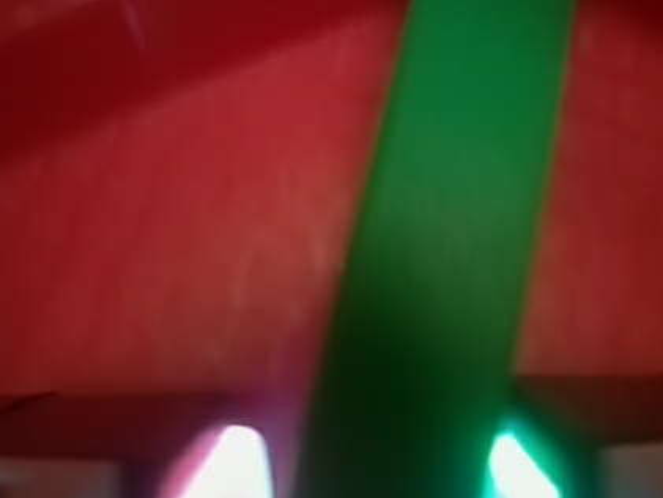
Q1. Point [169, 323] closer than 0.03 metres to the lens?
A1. No.

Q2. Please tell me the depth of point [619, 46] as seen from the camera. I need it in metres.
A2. About 0.074 metres.

